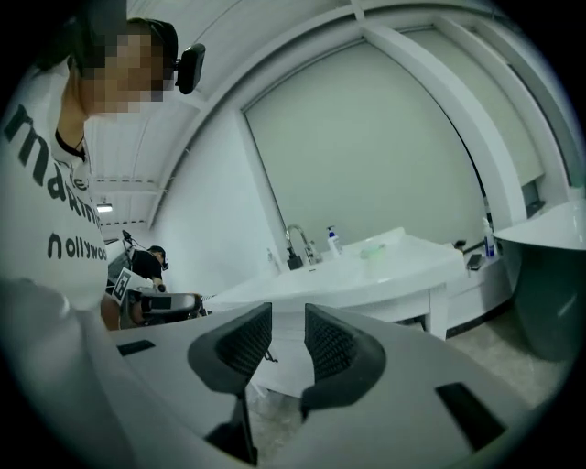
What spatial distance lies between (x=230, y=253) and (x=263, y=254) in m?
0.404

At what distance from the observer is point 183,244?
1.734m

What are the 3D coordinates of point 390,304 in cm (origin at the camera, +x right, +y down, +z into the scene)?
(22.9, 16.2, 26.3)

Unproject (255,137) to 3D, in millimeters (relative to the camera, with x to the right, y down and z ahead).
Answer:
(-349, -943, 1160)

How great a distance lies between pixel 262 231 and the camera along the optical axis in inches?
39.70

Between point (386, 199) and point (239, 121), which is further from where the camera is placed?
point (239, 121)

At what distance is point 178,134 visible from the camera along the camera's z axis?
1176 mm

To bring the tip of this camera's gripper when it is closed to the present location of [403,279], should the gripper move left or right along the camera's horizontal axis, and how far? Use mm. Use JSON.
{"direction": "right", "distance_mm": 221}

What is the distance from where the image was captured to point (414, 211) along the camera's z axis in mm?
698

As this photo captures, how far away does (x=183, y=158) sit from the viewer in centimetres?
155.0

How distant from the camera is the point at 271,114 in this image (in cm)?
105.1

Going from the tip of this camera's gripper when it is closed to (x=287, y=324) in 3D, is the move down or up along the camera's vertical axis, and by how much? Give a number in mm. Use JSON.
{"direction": "down", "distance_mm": 236}

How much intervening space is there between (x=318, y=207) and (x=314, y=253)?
0.397 m

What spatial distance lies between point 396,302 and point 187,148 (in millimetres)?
2467

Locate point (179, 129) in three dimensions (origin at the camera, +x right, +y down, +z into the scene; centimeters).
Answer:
(-134.7, -127.0, 114.7)

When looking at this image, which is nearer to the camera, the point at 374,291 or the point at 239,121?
the point at 374,291

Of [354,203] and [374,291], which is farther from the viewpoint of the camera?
[354,203]

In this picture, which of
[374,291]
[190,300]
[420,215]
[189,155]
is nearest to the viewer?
[190,300]

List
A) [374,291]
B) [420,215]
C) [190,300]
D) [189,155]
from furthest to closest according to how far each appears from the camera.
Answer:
[189,155], [420,215], [374,291], [190,300]

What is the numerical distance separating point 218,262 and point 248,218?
2.172 feet

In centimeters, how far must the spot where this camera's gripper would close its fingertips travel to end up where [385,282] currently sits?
23.2

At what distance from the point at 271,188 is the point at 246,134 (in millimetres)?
605

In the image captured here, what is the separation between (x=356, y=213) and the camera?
87.0 centimetres

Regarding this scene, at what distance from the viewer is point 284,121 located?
39.62 inches

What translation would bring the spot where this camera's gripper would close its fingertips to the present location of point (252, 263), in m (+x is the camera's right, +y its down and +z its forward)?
(-0.318, 0.178, 0.992)

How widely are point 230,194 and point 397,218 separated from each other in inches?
51.03

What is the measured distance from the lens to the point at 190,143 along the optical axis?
56.90 inches
